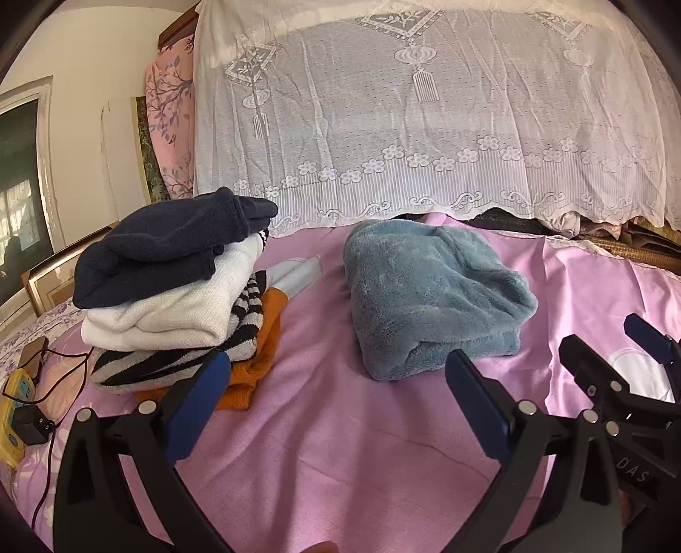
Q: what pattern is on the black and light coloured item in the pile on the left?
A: it has stripes on it.
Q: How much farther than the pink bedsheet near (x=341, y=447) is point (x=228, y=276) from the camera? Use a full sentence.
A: Point (x=228, y=276) sits deeper in the scene than the pink bedsheet near (x=341, y=447), by 3.9 centimeters.
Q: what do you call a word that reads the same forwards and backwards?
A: a palindrome
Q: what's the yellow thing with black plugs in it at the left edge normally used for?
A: it's used for powering electrical devices by plugging them in.
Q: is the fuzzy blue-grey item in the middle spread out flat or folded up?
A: it's folded up into a bundle.
